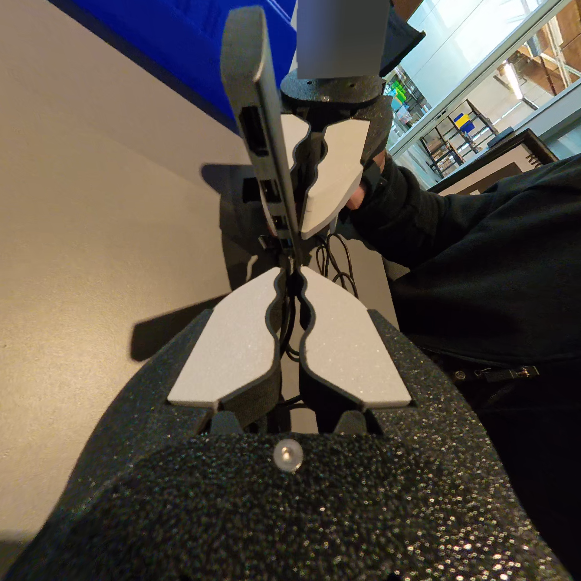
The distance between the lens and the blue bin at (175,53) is 9.2 inches.
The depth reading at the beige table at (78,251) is 5.0 inches.
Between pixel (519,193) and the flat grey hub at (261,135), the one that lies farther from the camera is pixel (519,193).
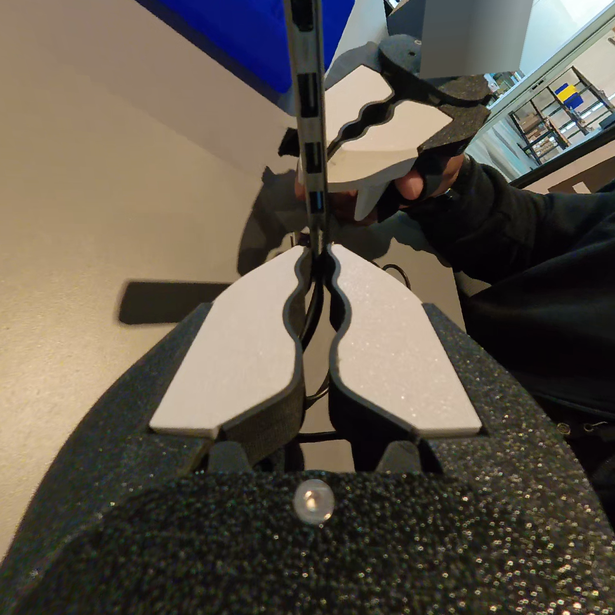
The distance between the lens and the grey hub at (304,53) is 3.1 inches.
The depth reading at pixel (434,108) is 6.7 inches.
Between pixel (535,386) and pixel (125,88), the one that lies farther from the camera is pixel (535,386).
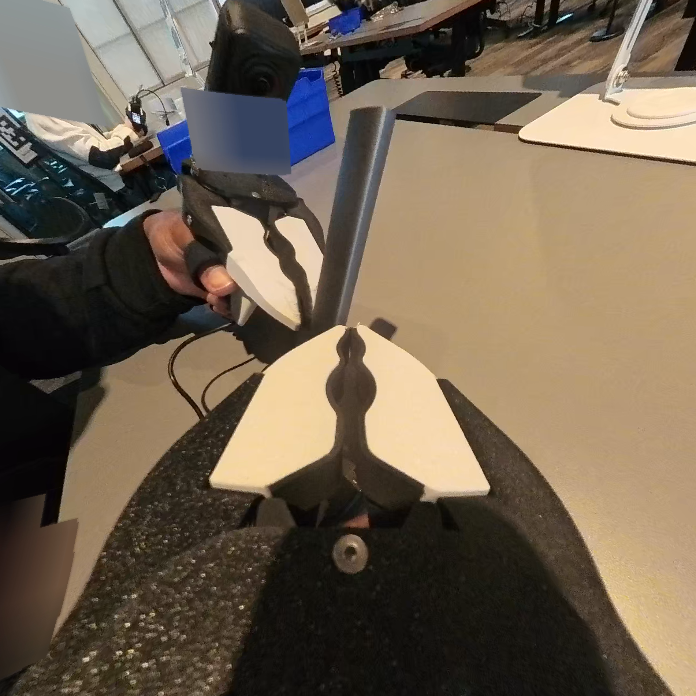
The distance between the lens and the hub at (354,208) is 4.8 inches.
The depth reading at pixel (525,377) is 7.0 inches.
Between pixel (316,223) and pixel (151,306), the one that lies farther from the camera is pixel (151,306).
